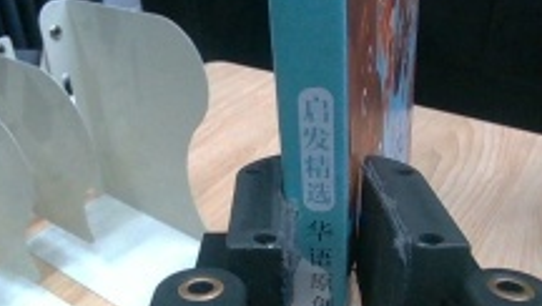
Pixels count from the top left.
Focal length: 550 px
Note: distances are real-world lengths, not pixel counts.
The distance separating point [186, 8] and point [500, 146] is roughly 1169 mm.
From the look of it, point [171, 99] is 373 mm from the camera.
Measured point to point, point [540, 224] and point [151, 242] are 308 mm apart.
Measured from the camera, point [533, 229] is 425 mm away.
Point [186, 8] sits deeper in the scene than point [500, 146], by 1001 mm.
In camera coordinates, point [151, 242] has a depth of 422 mm.
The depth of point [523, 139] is 549 mm.
